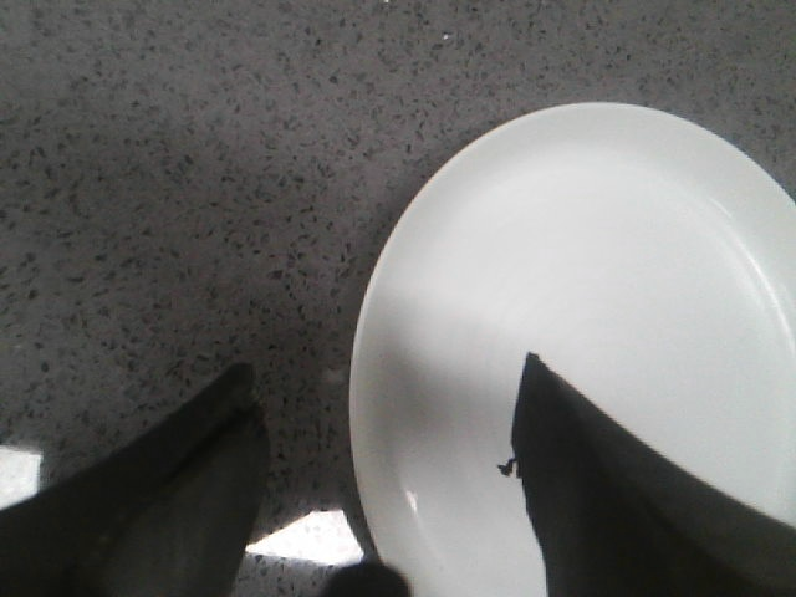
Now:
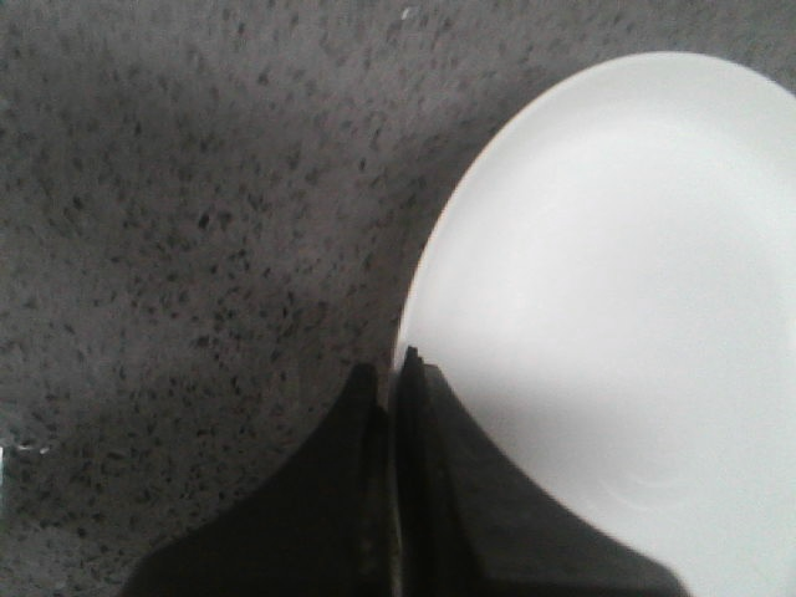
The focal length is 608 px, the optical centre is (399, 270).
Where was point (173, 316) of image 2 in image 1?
[255, 252]
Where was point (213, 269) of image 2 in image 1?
[288, 218]
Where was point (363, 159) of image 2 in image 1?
[411, 142]
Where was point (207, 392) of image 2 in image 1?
[278, 315]
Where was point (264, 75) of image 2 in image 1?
[336, 70]
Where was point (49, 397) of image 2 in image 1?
[157, 306]
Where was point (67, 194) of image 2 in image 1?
[181, 151]
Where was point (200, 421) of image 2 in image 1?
[272, 337]
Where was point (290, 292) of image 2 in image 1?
[347, 243]
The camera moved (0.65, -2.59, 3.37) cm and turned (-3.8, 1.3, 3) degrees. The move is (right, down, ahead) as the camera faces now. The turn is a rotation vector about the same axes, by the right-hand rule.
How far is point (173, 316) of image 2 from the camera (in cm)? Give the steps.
In image 1: (255, 252)
Lens distortion: small
With the camera's turn undone = (255, 252) rotated by (3.8, -1.3, -3) degrees = (238, 219)
Shift in y = 219 - 316 = -97 px
Pixels from centre = 219 - 270 = -51 px
Depth = (focal length × move down - pixels from centre × move ahead) / shift = (608 × (-2.59) - (-51) × 3.37) / (-97) = (-1574.72 - (-171.87)) / (-97) = -1402.85 / (-97) = 14.5 cm
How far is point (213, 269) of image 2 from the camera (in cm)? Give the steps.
In image 1: (288, 218)
Lens distortion: small
With the camera's turn undone = (288, 218) rotated by (3.8, -1.3, -3) degrees = (269, 183)
Shift in y = 183 - 269 = -86 px
Pixels from centre = 183 - 270 = -87 px
Depth = (focal length × move down - pixels from centre × move ahead) / shift = (608 × (-2.59) - (-87) × 3.37) / (-86) = (-1574.72 - (-293.19)) / (-86) = -1281.53 / (-86) = 14.9 cm
